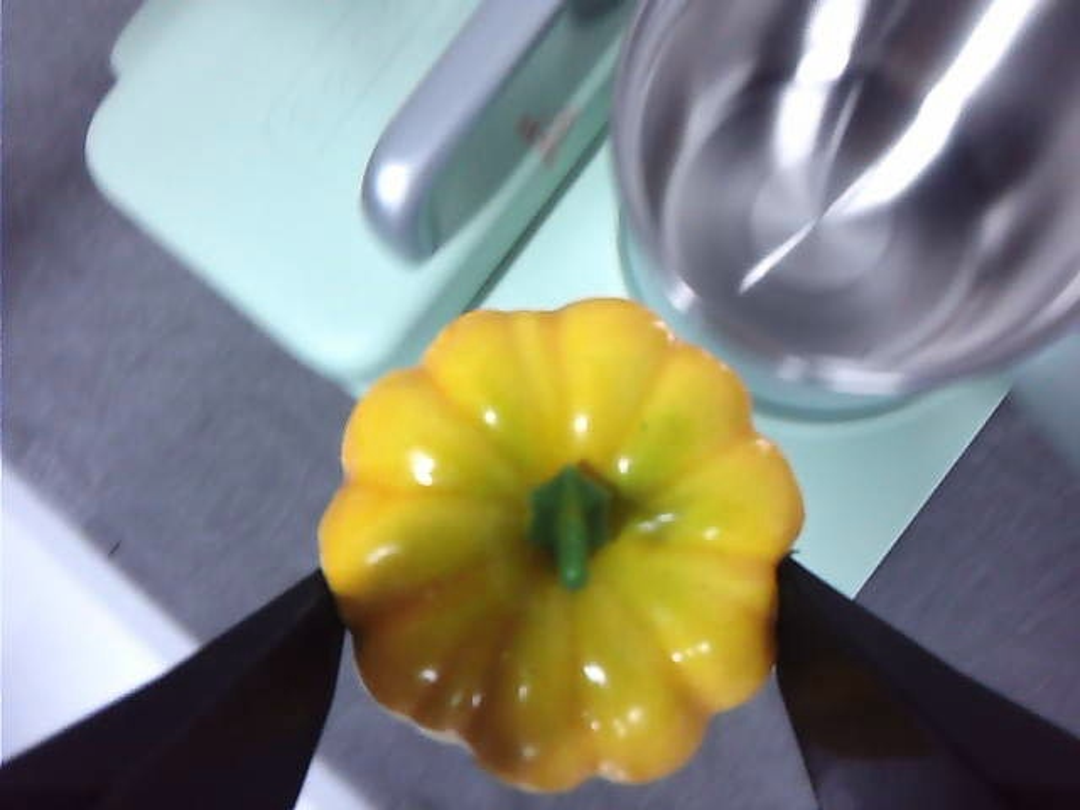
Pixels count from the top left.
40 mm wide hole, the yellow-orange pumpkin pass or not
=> no
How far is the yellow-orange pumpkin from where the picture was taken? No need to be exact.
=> 99 mm
